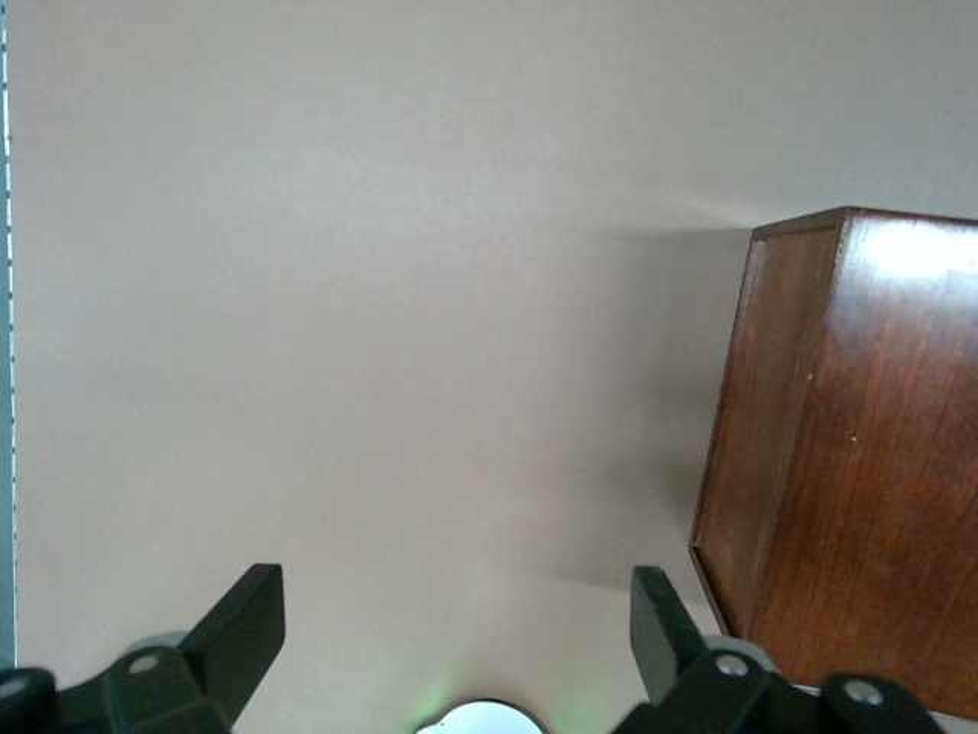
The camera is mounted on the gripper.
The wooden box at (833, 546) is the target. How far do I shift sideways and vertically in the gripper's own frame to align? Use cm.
Move 25.0cm to the right and 8.2cm down.
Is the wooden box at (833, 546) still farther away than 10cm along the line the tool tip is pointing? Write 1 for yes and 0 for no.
1
